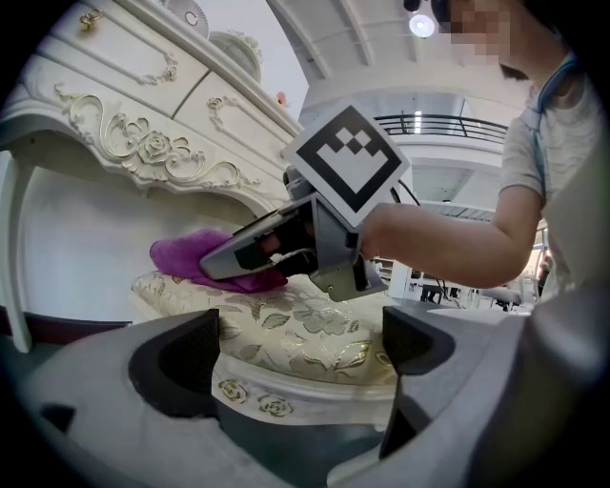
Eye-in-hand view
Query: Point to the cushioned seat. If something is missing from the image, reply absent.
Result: (287, 328)
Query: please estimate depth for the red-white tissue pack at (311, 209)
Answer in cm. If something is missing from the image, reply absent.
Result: absent
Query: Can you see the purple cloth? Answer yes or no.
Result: Yes
